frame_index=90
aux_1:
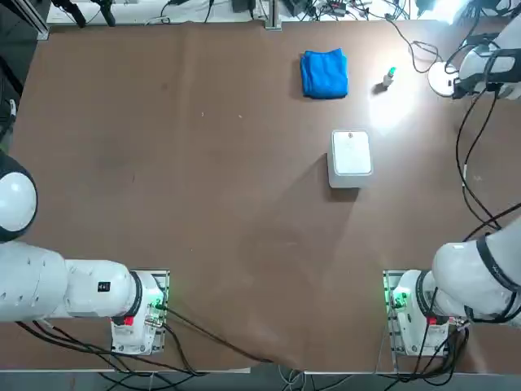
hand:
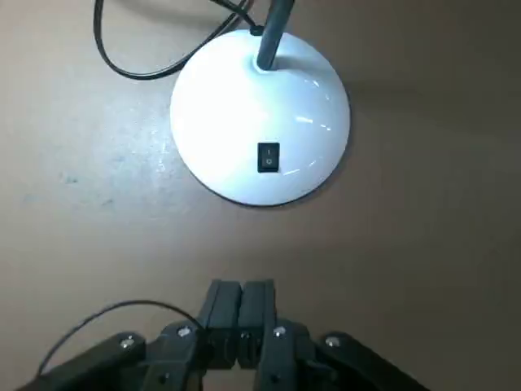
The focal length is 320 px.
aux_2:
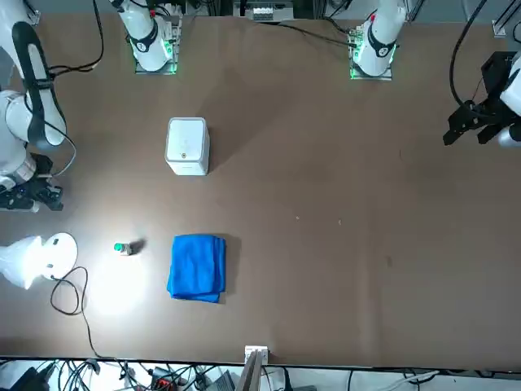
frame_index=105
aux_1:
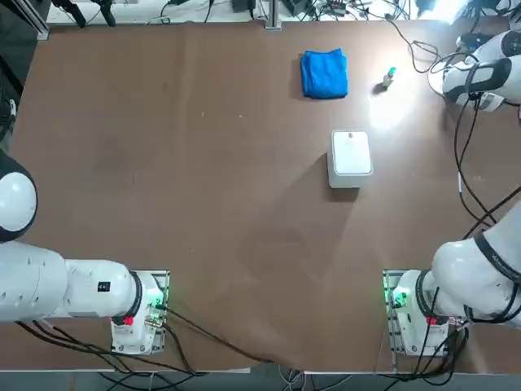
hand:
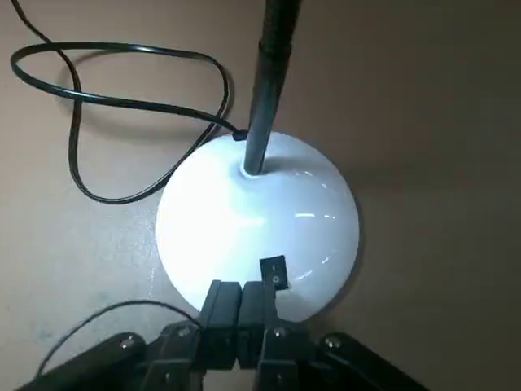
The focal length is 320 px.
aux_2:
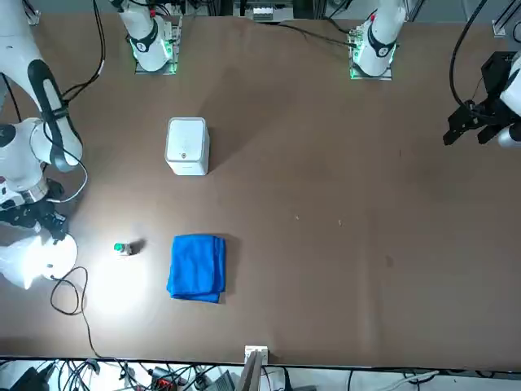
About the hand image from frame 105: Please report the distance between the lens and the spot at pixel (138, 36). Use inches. 10.3 inches, roughly.
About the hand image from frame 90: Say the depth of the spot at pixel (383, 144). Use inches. 10.4 inches.
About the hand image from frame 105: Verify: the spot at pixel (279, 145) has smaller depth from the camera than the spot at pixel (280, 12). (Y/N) N.
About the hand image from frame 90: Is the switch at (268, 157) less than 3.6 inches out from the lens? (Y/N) N.
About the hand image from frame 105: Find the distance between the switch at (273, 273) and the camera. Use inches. About 7.3 inches from the camera.
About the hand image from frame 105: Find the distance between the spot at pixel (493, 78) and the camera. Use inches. Looks like 11.1 inches.
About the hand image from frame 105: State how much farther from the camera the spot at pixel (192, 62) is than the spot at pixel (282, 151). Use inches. The gap is 1.5 inches.
